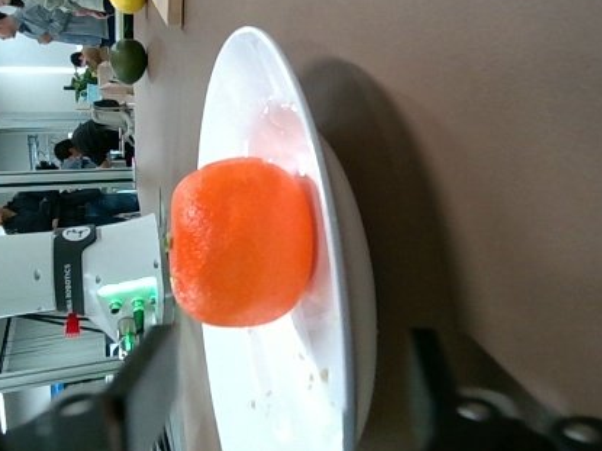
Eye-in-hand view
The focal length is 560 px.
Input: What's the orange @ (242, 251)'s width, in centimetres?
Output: Roughly 6 centimeters.
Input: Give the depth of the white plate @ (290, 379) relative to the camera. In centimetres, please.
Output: It's roughly 26 centimeters from the lens.
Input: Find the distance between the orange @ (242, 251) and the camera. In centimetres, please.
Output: Estimated at 21 centimeters.
